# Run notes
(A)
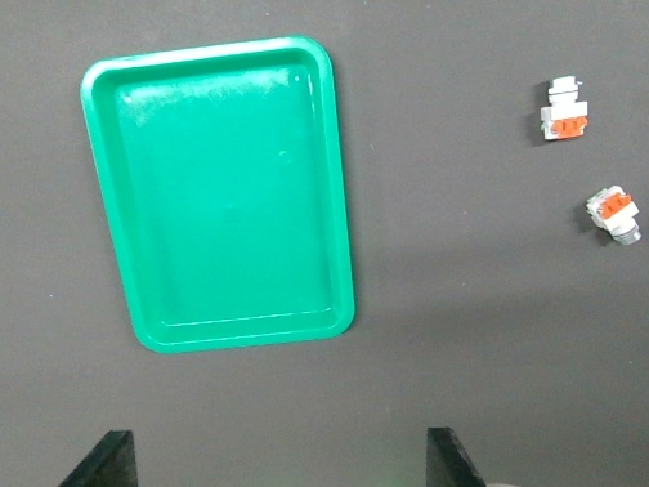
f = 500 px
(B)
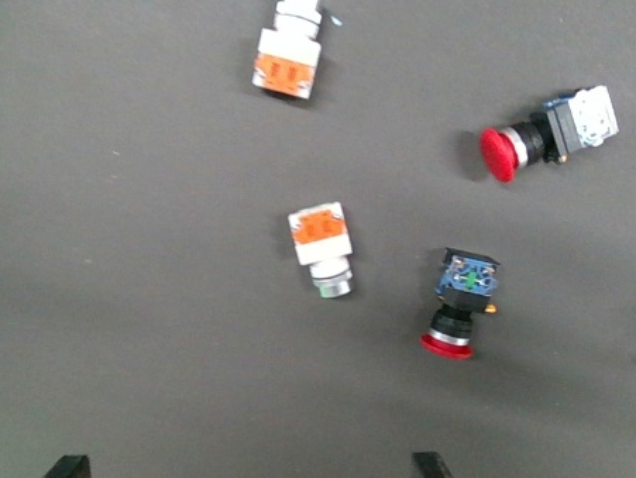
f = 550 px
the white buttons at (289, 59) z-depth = 35.5 centimetres
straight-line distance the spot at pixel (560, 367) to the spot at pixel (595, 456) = 8.9 centimetres
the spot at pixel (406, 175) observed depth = 39.8 centimetres
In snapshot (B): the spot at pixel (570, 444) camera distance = 44.3 centimetres
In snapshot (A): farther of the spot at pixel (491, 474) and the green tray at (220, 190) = The spot at pixel (491, 474)
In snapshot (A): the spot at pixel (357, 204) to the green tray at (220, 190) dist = 15.7 centimetres
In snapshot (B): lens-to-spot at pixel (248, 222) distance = 40.6 centimetres
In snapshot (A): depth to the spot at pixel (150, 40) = 53.8 centimetres
